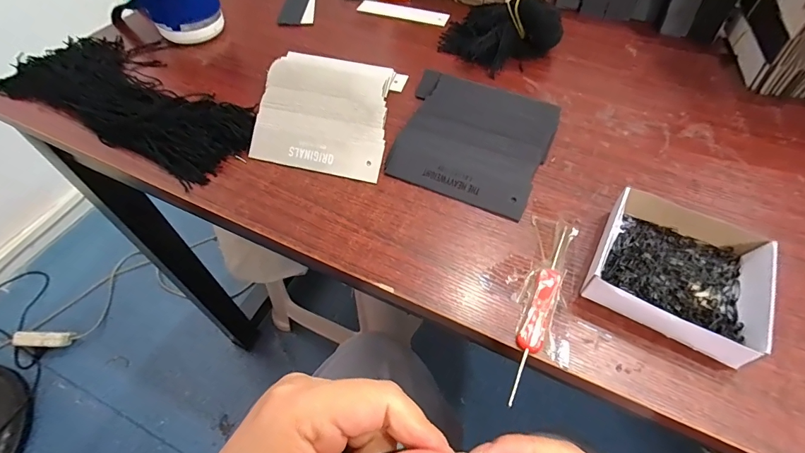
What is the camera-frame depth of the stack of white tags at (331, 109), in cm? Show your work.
Edge pixels: (256, 116), (385, 143)
Actual size parallel to the image plane ≈ 13.2 cm
Apparent size = √((385 − 256)² + (143 − 116)²) = 132 px
Focal length ≈ 400 px
Depth = focal length × actual size / apparent size = 400 × 13.2 / 132 = 40.0 cm
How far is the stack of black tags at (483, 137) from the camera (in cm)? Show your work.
Edge pixels: (412, 116), (543, 162)
Actual size parallel to the image plane ≈ 13.1 cm
Apparent size = √((543 − 412)² + (162 − 116)²) = 139 px
Depth = focal length × actual size / apparent size = 400 × 13.1 / 139 = 37.7 cm
